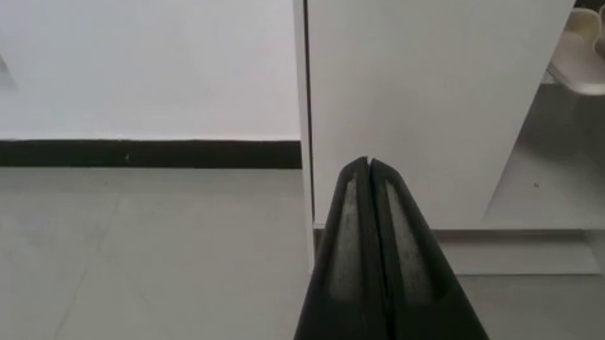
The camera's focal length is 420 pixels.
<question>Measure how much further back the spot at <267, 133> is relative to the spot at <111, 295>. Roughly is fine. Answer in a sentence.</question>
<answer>The depth gap between the spot at <111, 295> and the farther spot at <267, 133> is 13 centimetres.</answer>
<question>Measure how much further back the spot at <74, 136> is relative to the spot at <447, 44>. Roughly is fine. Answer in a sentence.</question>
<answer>The depth gap between the spot at <447, 44> and the farther spot at <74, 136> is 48 centimetres.</answer>
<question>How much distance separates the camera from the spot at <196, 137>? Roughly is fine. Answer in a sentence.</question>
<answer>The range from the camera to the spot at <196, 137> is 88 centimetres.</answer>
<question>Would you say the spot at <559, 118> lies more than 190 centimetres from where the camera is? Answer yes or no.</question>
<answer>no</answer>
